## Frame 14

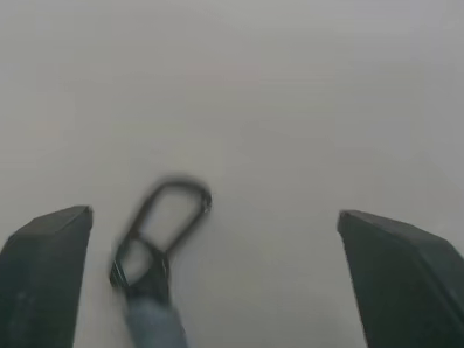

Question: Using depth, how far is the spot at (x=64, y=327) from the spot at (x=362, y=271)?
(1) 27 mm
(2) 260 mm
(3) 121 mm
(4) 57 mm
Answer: (4)

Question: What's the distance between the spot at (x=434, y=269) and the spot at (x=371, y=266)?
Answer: 19 mm

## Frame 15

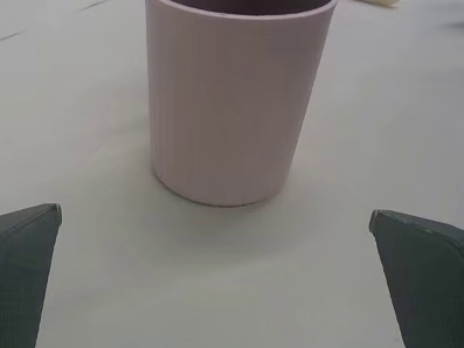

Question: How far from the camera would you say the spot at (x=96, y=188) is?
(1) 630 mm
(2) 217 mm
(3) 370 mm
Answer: (2)

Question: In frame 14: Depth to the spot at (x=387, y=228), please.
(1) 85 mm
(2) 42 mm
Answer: (1)

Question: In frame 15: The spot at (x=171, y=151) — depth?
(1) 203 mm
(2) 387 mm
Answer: (1)

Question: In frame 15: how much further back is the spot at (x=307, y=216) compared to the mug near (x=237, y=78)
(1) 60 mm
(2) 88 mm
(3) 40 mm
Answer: (3)

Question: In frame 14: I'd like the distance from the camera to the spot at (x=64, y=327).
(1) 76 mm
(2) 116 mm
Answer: (1)

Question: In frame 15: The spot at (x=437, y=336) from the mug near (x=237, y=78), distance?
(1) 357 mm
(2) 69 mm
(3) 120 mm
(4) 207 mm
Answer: (3)

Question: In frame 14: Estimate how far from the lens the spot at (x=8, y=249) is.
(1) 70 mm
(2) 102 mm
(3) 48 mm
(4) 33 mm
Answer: (1)

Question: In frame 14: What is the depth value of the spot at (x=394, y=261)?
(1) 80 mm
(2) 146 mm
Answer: (1)

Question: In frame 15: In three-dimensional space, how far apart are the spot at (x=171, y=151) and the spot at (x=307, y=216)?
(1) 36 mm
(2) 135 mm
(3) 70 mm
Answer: (3)

